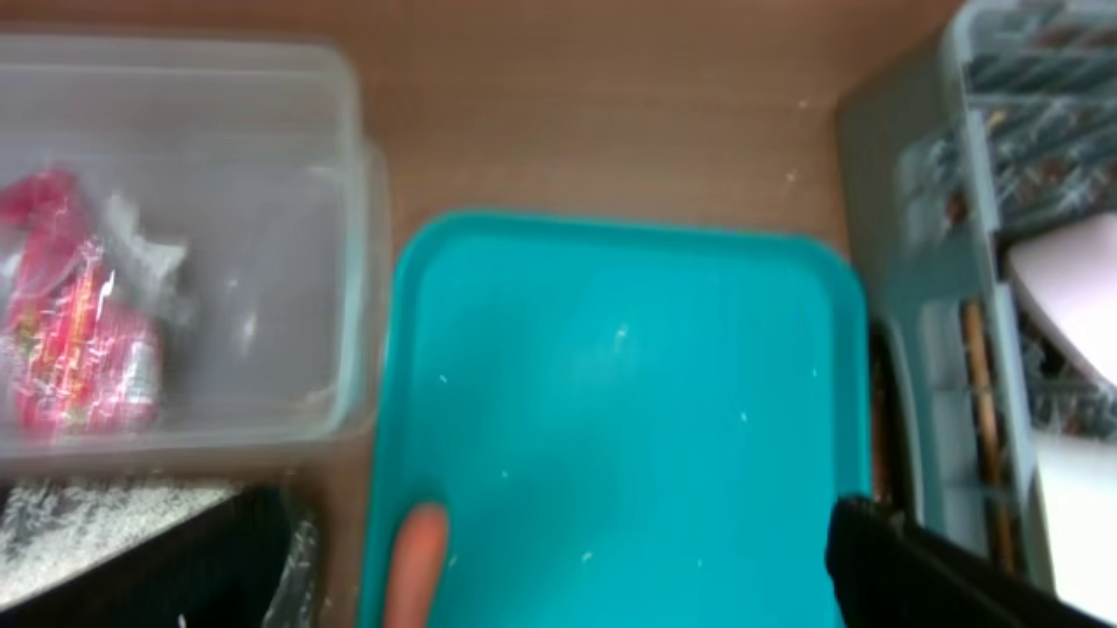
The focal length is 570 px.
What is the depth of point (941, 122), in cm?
31.8
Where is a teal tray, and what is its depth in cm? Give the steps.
Pixel: (625, 393)
Edges: (380, 416), (869, 452)
Span in the image = √((869 - 380)² + (452 - 416)²) = 490 px
Real span ≈ 30.4 cm
Depth = focal length · real span / span in the image = 570 · 30.4 / 490 = 35.4 cm
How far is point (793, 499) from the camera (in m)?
0.361
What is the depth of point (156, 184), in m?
0.349
